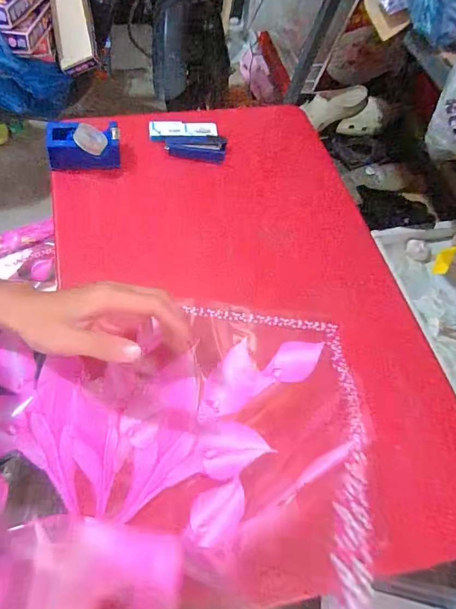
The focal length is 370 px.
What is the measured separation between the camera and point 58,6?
28.94 inches

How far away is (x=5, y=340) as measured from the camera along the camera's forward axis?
39.4cm

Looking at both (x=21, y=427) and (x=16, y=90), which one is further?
(x=16, y=90)

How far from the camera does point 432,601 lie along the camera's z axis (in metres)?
0.715

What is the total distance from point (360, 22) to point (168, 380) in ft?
3.670

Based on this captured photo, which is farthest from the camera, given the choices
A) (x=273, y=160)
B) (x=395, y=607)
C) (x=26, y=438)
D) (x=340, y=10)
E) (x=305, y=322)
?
(x=340, y=10)

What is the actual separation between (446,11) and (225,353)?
0.685 meters

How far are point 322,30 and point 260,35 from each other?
0.881 ft

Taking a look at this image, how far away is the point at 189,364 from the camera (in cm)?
44.0

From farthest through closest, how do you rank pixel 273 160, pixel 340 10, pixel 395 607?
pixel 340 10 → pixel 395 607 → pixel 273 160

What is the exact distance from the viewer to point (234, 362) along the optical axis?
0.456m

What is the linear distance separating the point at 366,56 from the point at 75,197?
3.402 ft

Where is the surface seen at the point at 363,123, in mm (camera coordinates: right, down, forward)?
(371, -535, 1136)

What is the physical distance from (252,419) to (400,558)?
180 mm

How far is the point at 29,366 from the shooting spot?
1.289 feet

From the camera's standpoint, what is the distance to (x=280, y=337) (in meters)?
0.479

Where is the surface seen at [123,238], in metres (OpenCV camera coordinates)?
(-0.169, -0.106, 0.555)

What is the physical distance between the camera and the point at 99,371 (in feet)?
1.345

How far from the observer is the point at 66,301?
11.91 inches

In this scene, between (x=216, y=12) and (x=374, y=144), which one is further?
(x=374, y=144)

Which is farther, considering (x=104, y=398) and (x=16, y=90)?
(x=16, y=90)

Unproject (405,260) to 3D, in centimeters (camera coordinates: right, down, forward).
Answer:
(40.5, -11.8, 100.3)

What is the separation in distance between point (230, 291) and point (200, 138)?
0.794ft
